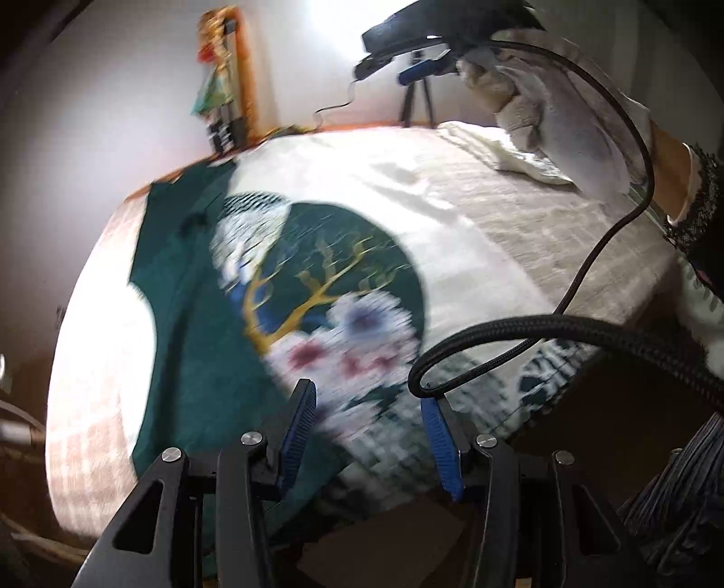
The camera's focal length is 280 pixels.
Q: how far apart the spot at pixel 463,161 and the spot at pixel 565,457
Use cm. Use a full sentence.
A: The Euclidean distance from the spot at pixel 463,161 to the spot at pixel 565,457 measures 46.5 cm.
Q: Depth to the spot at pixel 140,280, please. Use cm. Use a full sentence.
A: The distance between the lens and the spot at pixel 140,280 is 23.9 cm.
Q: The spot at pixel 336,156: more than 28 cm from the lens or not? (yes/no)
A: yes
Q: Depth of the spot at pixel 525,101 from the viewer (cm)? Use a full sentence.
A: In this image, the depth of the spot at pixel 525,101 is roughly 13.0 cm.
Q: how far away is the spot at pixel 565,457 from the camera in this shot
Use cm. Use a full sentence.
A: The range from the camera to the spot at pixel 565,457 is 6.1 cm.
